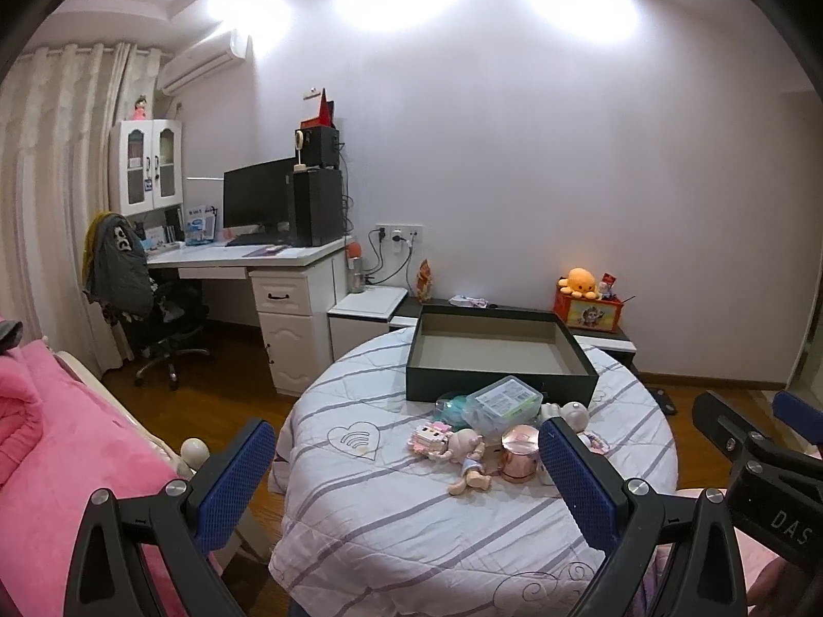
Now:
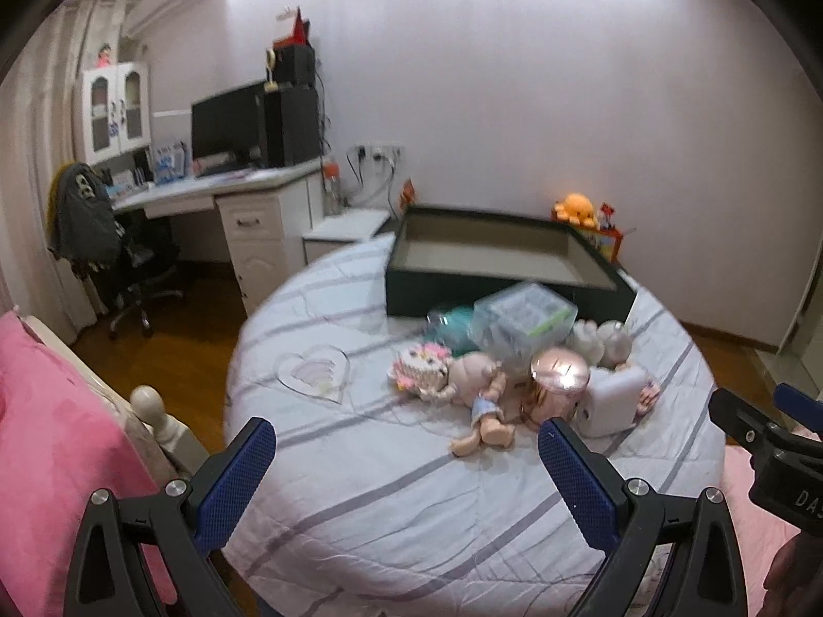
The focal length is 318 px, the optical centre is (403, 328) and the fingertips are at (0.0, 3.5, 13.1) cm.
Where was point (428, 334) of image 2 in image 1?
[435, 415]
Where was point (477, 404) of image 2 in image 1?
[466, 462]
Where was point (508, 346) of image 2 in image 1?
[489, 424]
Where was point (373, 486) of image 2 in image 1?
[396, 512]
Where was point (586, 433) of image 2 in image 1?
[544, 481]
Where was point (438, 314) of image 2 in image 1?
[443, 401]
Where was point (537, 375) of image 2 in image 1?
[506, 443]
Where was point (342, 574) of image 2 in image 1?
[373, 569]
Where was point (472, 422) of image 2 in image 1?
[461, 473]
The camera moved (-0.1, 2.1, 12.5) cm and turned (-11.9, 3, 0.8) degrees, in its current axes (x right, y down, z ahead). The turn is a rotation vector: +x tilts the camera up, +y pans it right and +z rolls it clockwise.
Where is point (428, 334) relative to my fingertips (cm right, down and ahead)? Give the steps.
Same point in image 1: (435, 415)
Lens distortion: too large to triangulate
Estimated depth ≈ 29.0 cm
Right of the camera = (x - centre x) * depth / focal length = (428 - 403) * 29.0 / 318 = 2.3 cm
Down from the camera = (y - centre y) * depth / focal length = (334 - 328) * 29.0 / 318 = 0.5 cm
Offset = (right, down, depth) - fingertips = (2.3, 0.5, 29.0) - (0.0, 3.5, 13.1) = (2.3, -3.0, 15.9) cm
Between the fingers? no
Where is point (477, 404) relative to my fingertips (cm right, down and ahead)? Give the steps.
Same point in image 1: (466, 462)
Lens distortion: too large to triangulate
Estimated depth ≈ 21.2 cm
Right of the camera ≈ 5.1 cm
Down from the camera ≈ 5.2 cm
Offset = (right, down, depth) - fingertips = (5.1, 5.2, 21.2) - (0.0, 3.5, 13.1) = (5.1, 1.7, 8.1) cm
Between the fingers? no
